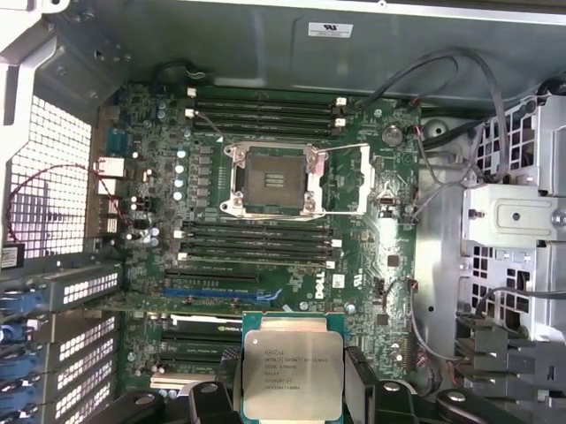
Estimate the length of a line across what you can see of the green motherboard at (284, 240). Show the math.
True size ≈ 28.1 cm
Endpoints: (125, 237), (414, 244)
Apparent size = √((414 − 125)² + (244 − 237)²) = 289 px
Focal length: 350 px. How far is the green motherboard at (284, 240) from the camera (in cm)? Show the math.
Depth = focal length × true size / apparent size = 350 × 28.1 / 289 = 34.0 cm
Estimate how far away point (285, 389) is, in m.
0.145
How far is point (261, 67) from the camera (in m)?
0.307
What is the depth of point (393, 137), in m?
0.344
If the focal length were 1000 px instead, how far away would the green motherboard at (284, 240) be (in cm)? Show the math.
Depth = focal length × true size / apparent size = 1000 × 28.1 / 289 = 97.2 cm
